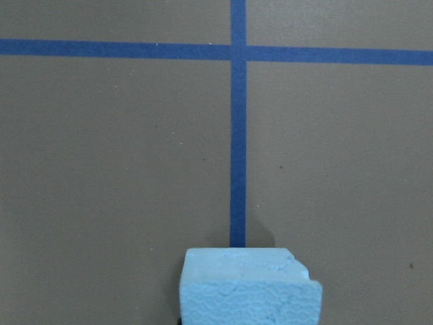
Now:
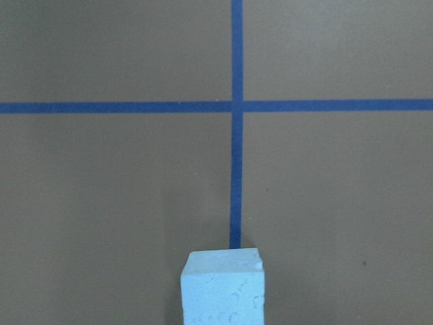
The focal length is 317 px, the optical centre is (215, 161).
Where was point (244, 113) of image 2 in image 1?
[248, 62]
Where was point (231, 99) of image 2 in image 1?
[229, 42]
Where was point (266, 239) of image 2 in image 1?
[281, 235]
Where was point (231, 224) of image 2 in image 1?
[231, 215]
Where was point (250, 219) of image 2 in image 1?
[258, 207]
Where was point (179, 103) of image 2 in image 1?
[157, 46]
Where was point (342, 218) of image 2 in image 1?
[381, 204]
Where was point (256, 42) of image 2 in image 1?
out of view
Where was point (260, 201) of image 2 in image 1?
[271, 182]
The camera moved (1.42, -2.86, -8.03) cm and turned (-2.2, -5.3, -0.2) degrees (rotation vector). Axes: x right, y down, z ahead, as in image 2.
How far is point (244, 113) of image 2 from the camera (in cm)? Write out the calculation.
In image 1: (248, 62)
Lens distortion: small
Corrected for the turn = (248, 62) rotated by (2.2, 5.3, 0.2) degrees = (279, 47)
Disparity in y = 47 − 113 = -66 px
Pixels from centre = 47 − 161 = -114 px
Depth = (focal length × move down − pixels from centre × move ahead) ÷ disparity = (317 × (-2.86) − (-114) × (-8.03)) ÷ (-66) = (-906.62 − 915.42) ÷ (-66) = -1822.04 ÷ (-66) = 27.6 cm
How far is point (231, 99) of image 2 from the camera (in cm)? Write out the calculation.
In image 1: (229, 42)
Lens distortion: small
Corrected for the turn = (229, 42) rotated by (2.2, 5.3, 0.2) degrees = (259, 27)
Disparity in y = 27 − 99 = -72 px
Pixels from centre = 27 − 161 = -134 px
Depth = (focal length × move down − pixels from centre × move ahead) ÷ disparity = (317 × (-2.86) − (-134) × (-8.03)) ÷ (-72) = (-906.62 − 1076.02) ÷ (-72) = -1982.64 ÷ (-72) = 27.5 cm
